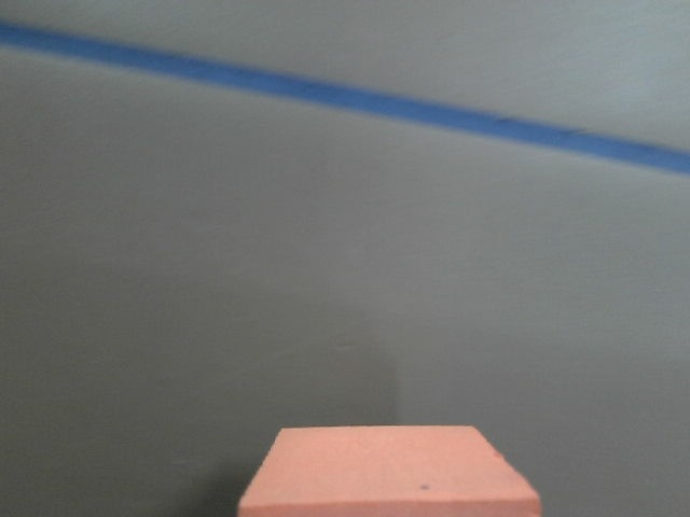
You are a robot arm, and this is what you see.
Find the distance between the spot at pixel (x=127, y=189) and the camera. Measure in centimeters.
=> Around 20 centimeters.
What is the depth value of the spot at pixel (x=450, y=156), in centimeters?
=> Somewhere near 21 centimeters.
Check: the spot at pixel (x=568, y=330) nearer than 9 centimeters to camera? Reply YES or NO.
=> NO
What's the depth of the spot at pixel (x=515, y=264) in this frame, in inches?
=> Estimated at 8 inches.
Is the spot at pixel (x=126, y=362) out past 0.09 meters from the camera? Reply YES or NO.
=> YES
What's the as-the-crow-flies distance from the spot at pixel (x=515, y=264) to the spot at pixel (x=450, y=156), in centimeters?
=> It's about 5 centimeters.
